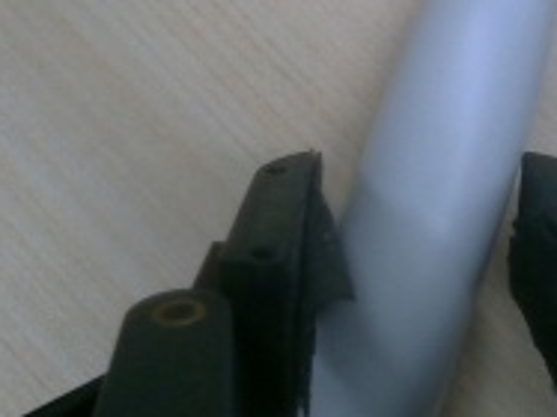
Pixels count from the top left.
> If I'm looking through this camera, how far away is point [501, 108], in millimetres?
~97 mm
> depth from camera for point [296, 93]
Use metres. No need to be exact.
~0.12 m
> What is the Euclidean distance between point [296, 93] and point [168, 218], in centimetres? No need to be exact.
~3 cm
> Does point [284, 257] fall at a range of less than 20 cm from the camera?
yes
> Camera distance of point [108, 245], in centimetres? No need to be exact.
~13 cm
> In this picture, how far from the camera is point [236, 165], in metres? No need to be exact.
~0.13 m
